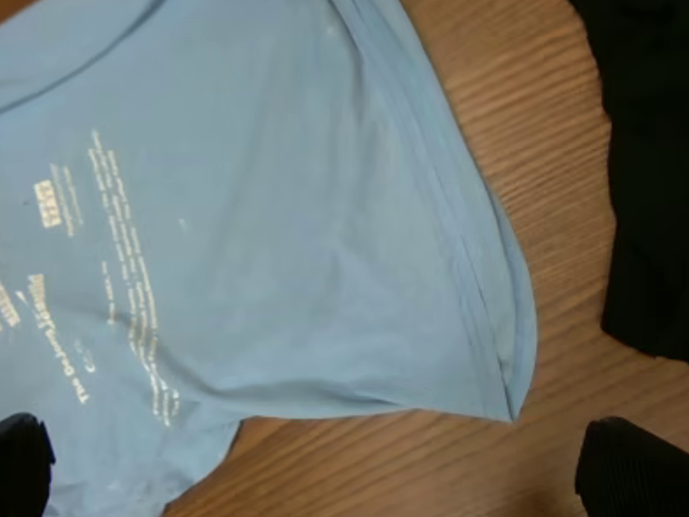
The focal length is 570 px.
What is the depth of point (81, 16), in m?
0.490
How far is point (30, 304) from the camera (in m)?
0.493
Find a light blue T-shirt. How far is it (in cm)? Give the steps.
Position in the image: (156, 237)
Edges: (37, 4), (228, 445)
Size in the image = √((228 - 37)² + (445 - 4)²) = 481 px
True size ≈ 41.5 cm
Depth = focal length × true size / size in the image = 570 × 41.5 / 481 = 49.2 cm
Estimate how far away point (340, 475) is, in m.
0.409
